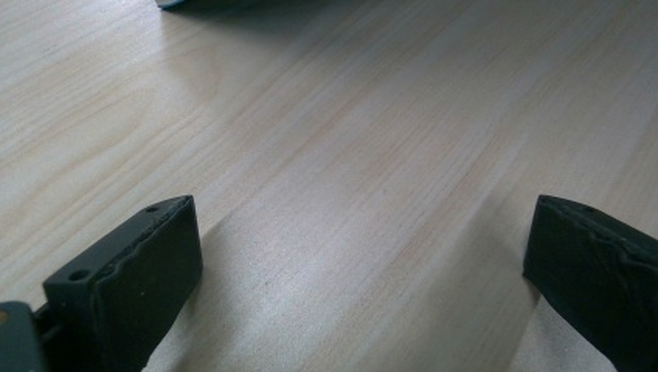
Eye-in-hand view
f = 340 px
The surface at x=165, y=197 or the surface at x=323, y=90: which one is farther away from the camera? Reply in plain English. the surface at x=323, y=90
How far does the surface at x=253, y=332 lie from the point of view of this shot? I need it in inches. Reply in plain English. That's 3.6 inches.
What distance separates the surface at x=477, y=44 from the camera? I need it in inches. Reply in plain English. Around 5.6 inches.
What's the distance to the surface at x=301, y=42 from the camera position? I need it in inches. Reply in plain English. It's roughly 5.6 inches from the lens.
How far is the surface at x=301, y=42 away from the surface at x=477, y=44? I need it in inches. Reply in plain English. It's about 2.9 inches.
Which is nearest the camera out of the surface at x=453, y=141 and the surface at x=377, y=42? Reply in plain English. The surface at x=453, y=141 is closer to the camera.
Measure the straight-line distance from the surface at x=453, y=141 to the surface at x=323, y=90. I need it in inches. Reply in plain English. I get 2.1 inches.
